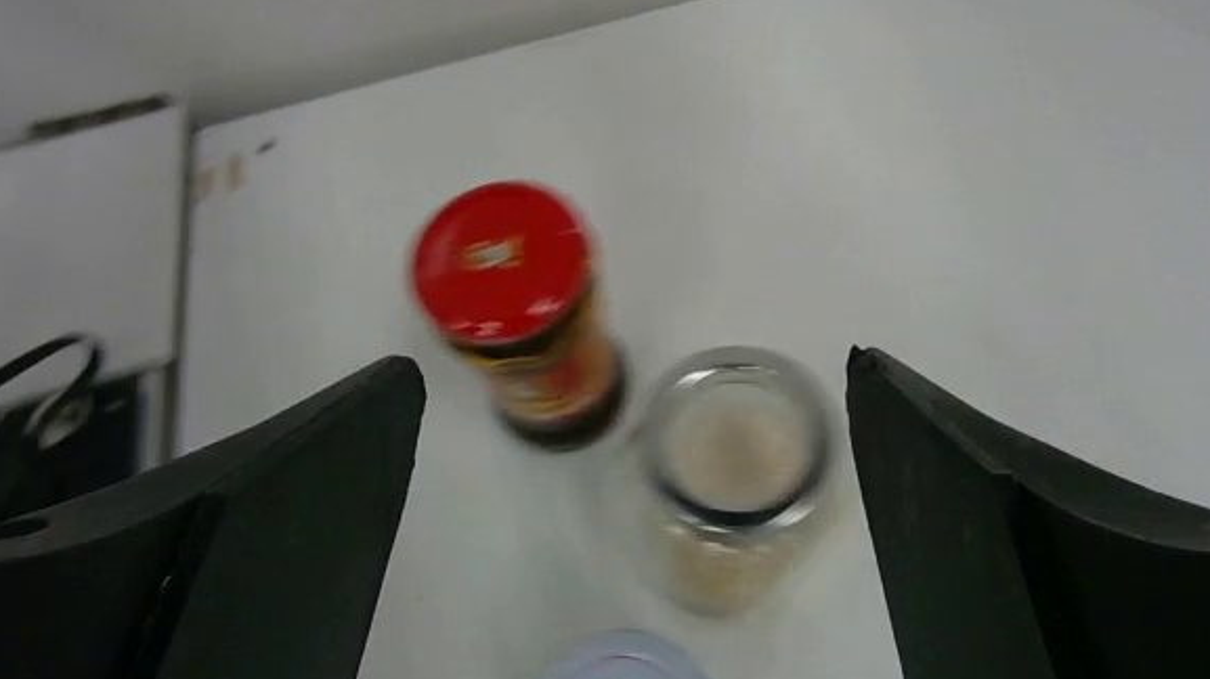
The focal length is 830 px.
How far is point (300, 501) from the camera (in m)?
0.10
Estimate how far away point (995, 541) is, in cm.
8.4
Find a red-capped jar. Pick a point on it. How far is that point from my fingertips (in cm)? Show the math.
Where the fingertips would meet: at (633, 371), depth ≈ 14.9 cm
Red-capped jar: at (502, 263), depth ≈ 29.2 cm
Forward = object depth − fingertip depth = 29.2 − 14.9 = 14.3 cm
Right of the fingertips ≈ -5.1 cm
Down from the fingertips ≈ -1.9 cm
Distance = √(forward² + right² + down²) = √(14.3² + (-5.1)² + (-1.9)²) = 15.3 cm
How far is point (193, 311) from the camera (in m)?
0.46
